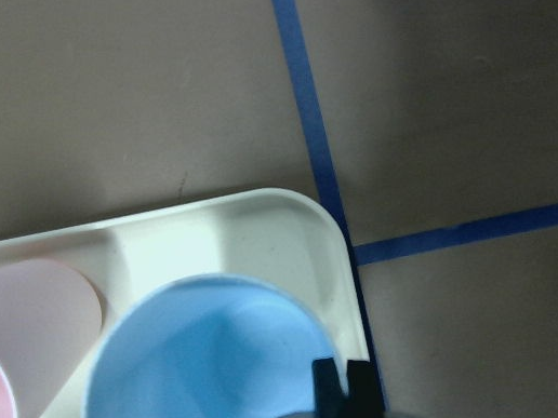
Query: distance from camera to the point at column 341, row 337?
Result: It's about 24.5 cm away.
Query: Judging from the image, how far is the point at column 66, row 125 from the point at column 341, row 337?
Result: Roughly 17.0 cm in a straight line.
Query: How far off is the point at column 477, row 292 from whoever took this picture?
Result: Estimated at 23.4 cm.
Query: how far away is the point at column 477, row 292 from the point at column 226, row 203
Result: About 12.7 cm.
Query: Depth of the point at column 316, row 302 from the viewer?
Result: 24.4 cm from the camera.
